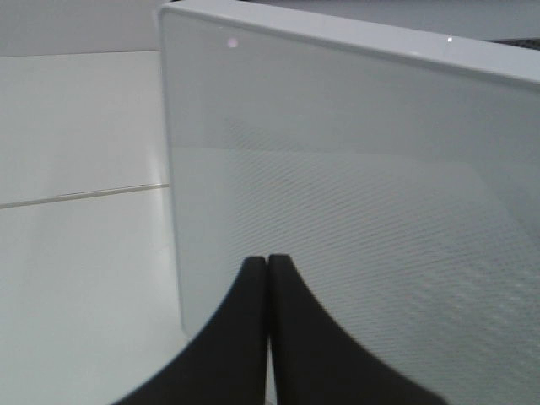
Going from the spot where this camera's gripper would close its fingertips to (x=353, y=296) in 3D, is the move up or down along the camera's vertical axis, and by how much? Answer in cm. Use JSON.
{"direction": "down", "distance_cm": 2.1}

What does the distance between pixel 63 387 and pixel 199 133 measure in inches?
8.91

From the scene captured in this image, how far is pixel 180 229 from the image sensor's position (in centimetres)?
26.8

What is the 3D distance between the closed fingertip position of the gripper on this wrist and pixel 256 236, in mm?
104

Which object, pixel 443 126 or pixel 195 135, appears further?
pixel 195 135

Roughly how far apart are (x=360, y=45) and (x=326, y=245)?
92 mm

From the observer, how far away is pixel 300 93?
16.6 cm

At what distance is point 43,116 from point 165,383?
2.451 feet

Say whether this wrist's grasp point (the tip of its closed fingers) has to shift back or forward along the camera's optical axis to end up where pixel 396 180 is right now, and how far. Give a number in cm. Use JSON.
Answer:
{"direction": "forward", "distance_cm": 3.9}

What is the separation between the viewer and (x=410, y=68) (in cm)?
13.8

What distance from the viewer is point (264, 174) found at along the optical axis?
20.1 cm

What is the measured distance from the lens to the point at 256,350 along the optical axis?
2.98 inches

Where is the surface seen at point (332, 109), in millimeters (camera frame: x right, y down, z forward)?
(25, -29, 161)

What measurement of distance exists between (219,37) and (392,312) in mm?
142

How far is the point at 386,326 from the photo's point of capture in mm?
192

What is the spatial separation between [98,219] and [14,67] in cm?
59.8

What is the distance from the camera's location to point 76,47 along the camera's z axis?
800 mm

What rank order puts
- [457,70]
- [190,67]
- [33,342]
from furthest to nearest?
[33,342] > [190,67] > [457,70]

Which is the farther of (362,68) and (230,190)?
(230,190)

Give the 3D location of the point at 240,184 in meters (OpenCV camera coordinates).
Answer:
(-0.015, 0.000, 0.216)

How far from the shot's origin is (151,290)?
38.6 cm

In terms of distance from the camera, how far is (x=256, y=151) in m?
0.196

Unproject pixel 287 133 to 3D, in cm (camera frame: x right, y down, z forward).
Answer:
(0.8, -2.2, 18.0)

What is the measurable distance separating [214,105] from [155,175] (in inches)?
14.92

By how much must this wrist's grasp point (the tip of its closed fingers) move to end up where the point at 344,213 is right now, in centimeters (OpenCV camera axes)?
(3.3, -1.9, 6.1)

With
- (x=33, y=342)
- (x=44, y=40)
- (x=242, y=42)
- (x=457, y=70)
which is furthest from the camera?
(x=44, y=40)

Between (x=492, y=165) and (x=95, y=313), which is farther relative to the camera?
(x=95, y=313)
